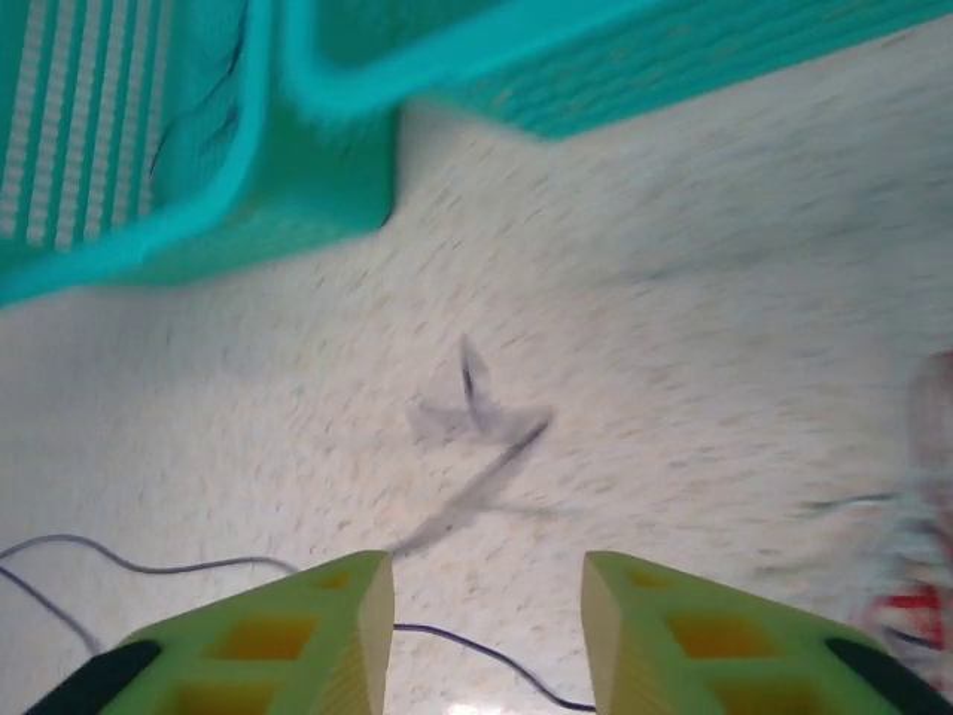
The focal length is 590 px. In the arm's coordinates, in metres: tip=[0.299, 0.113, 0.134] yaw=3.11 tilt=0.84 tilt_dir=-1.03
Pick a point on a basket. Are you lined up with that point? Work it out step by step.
Basket: pixel (157, 164)
Going straight down, the gripper lands at: (675, 532)
Gap right in the image ~ -0.315 m
Gap up in the image ~ 0.229 m
Image right, in the arm's axes = (cos(yaw), sin(yaw)) = (cos(3.11), sin(3.11)) = (-1.000, 0.032)
Image up, in the arm's axes = (-sin(yaw), cos(yaw)) = (-0.032, -1.000)
Move = gap right * image right + gap up * image up = -0.315 * (-1.000, 0.032) + 0.229 * (-0.032, -1.000) = (0.308, -0.239) m
Target = tip + move = (0.299, 0.113) + (0.308, -0.239) = (0.607, -0.126) m
Length of the move = sqrt(0.308**2 + (-0.239)**2) = 0.390 m
Lined up (within 0.02 m)? 0.390 >= 0.02, so no
